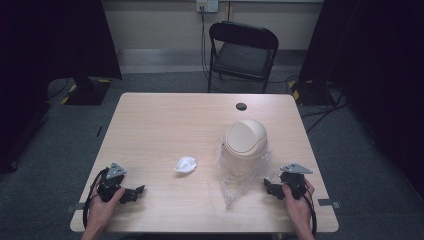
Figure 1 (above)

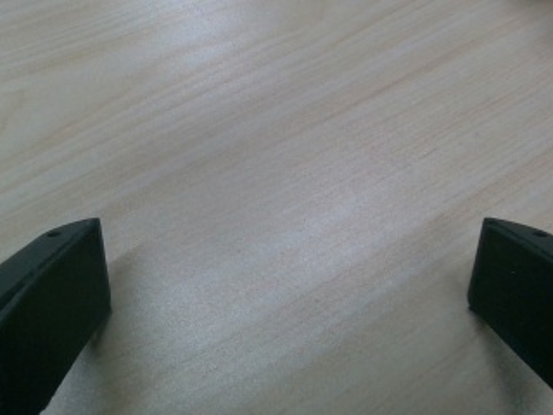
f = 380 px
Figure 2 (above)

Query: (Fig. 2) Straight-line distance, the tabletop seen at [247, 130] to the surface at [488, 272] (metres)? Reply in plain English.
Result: Looks like 0.077 meters.
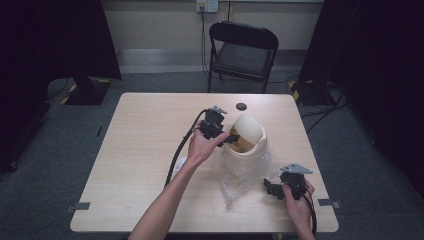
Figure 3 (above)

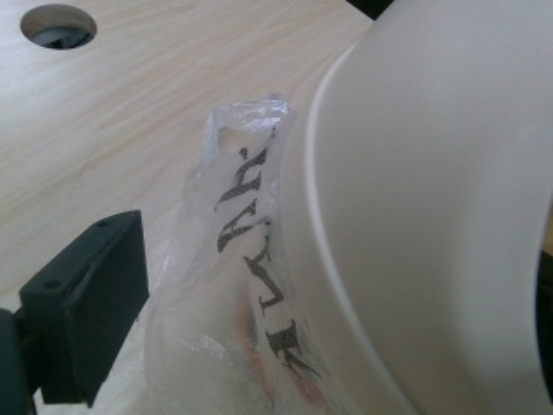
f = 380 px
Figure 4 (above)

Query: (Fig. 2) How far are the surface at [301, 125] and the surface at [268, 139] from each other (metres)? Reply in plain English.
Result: About 0.012 meters, straight-line.
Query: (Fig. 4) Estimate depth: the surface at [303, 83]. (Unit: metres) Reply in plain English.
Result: 0.304 meters.
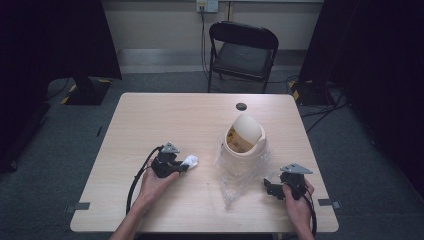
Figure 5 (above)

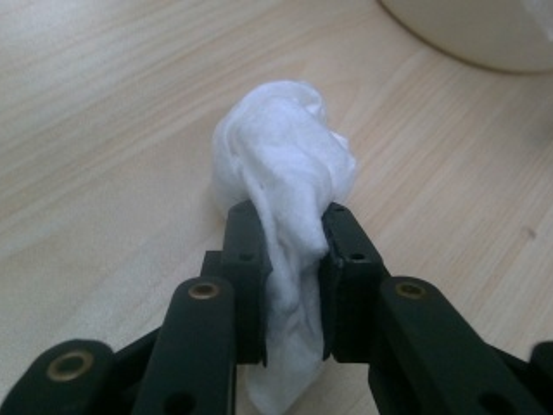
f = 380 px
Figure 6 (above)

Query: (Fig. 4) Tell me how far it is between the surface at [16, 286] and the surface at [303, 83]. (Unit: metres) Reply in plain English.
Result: Roughly 0.241 meters in a straight line.
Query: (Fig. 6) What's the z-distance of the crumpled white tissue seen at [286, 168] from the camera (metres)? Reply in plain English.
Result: Close to 0.091 meters.
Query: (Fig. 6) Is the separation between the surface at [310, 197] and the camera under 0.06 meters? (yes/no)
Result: No.
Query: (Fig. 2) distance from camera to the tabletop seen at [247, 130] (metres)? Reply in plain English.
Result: Close to 0.121 meters.
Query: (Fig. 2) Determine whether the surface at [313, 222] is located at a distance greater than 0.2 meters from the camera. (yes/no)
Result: No.
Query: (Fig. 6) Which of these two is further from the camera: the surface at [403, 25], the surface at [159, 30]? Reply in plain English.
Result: That would be the surface at [403, 25].
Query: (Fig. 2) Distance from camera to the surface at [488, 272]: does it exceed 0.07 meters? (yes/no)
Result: Yes.
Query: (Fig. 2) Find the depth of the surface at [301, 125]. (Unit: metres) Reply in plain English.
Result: Depth: 0.123 meters.
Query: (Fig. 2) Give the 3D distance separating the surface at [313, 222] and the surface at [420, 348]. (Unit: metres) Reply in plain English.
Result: ~0.042 meters
